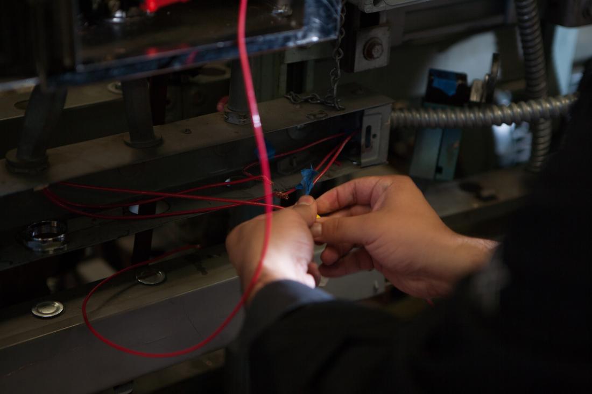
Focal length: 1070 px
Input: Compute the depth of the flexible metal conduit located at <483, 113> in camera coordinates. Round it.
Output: 137 centimeters
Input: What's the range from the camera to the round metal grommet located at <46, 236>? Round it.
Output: 110 centimeters
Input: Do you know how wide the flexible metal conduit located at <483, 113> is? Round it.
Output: 2 centimeters
